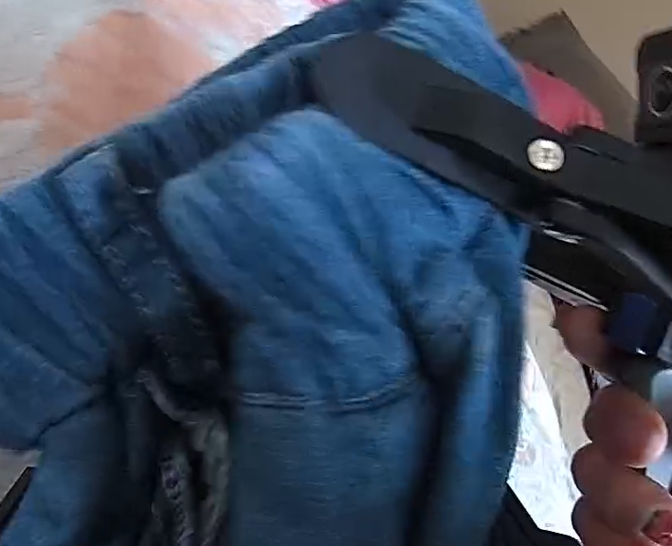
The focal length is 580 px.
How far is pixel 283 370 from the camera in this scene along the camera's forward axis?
89mm

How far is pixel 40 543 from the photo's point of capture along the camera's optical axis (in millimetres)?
81

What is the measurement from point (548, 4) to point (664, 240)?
3.083 m

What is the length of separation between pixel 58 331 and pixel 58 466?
0.080ft

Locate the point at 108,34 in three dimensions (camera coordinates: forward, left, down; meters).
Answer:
(0.262, 0.111, -0.124)

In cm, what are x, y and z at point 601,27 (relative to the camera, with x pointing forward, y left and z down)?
(243.0, -130.2, -119.1)

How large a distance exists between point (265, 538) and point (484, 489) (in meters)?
0.038

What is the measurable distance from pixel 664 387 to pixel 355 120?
10.6 centimetres

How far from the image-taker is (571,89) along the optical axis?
147.4 cm

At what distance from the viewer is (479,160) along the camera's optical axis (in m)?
0.090

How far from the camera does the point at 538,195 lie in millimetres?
92

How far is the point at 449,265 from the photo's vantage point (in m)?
0.094

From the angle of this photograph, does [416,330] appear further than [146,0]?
No

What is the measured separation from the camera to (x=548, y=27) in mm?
2245

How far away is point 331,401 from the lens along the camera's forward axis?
0.291ft

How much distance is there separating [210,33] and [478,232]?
34.0 cm

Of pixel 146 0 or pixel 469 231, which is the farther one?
pixel 146 0

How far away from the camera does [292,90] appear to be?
0.323 feet

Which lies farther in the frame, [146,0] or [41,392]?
[146,0]

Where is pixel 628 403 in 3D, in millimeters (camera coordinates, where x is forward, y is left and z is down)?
(135, -77, 31)

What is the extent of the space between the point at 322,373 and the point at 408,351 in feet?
0.048
